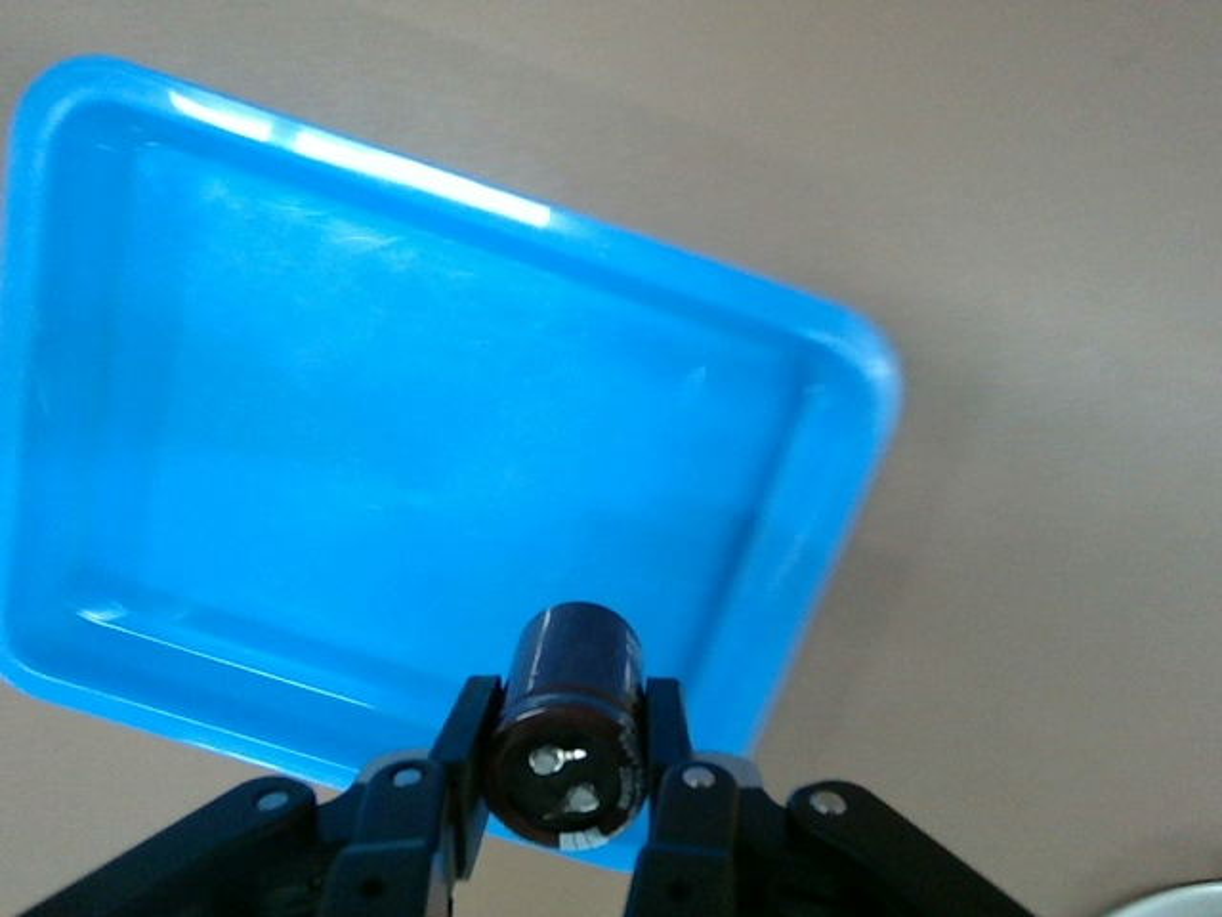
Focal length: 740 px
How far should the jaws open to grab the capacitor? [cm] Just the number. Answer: 2.7
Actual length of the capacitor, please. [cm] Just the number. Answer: 5.0
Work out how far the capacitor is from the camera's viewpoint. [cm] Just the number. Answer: 12.4
